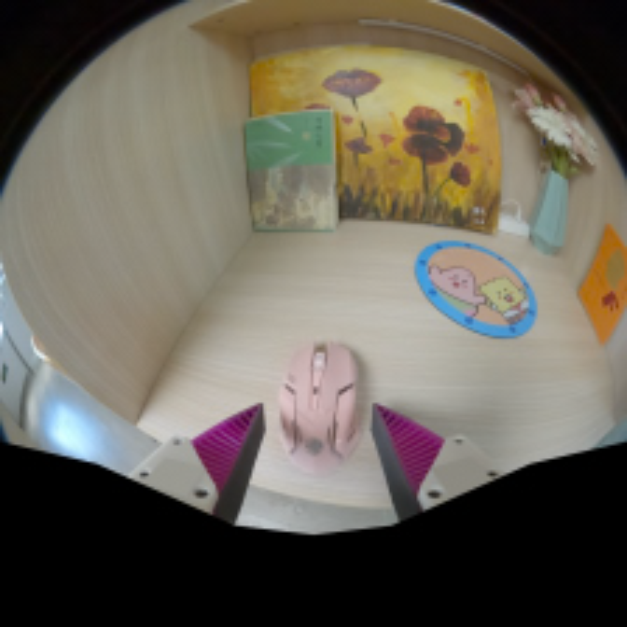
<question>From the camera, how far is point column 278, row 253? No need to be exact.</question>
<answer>Looks like 41 cm.</answer>
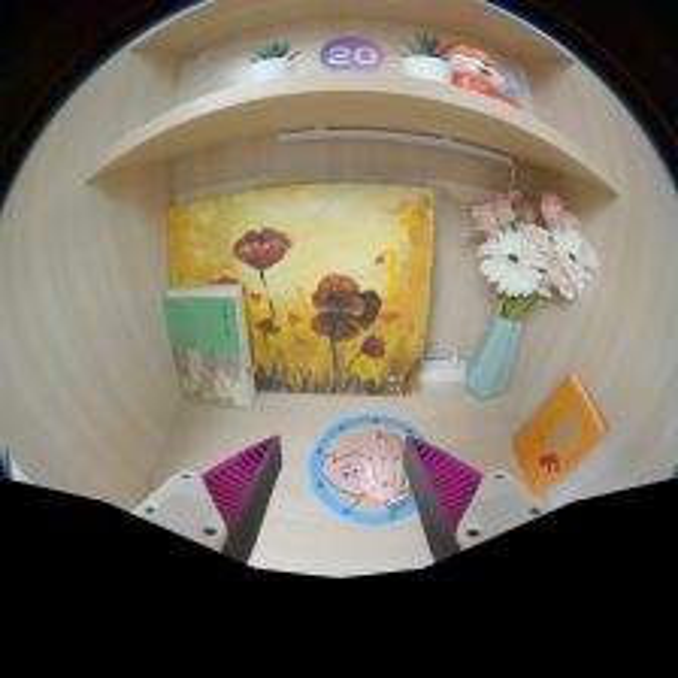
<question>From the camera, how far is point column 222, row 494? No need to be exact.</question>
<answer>Looks like 9 cm.</answer>
